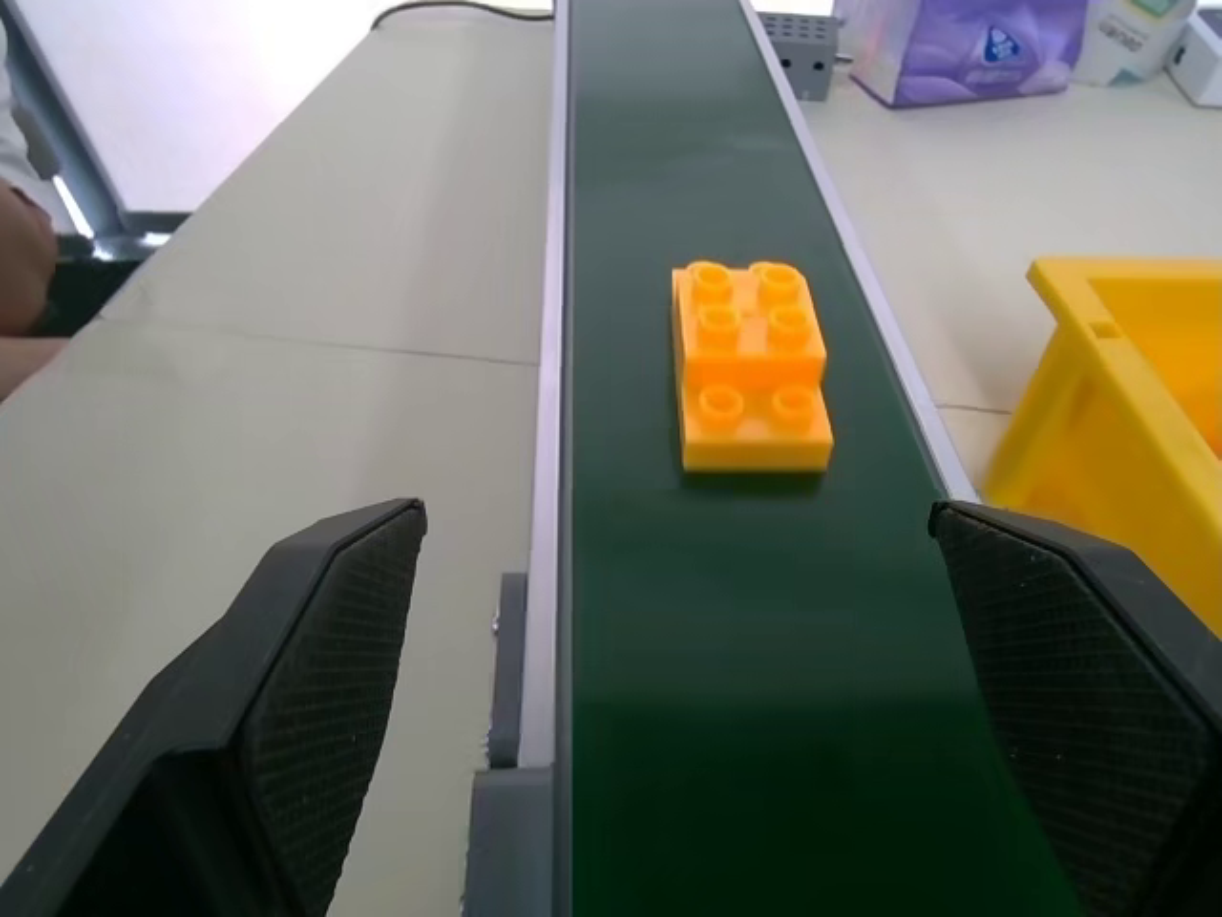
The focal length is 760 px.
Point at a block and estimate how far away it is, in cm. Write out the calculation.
Pixel: (751, 363)
Opposite edges: (678, 371), (824, 364)
Size in the image = sqrt((824 - 678)**2 + (371 - 364)**2) = 146 px
Physical size ~ 3.0 cm
Distance = focal length * physical size / size in the image = 760 * 3.0 / 146 = 15.6 cm
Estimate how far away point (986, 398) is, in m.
0.272
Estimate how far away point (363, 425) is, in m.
0.268
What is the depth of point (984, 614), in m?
0.090
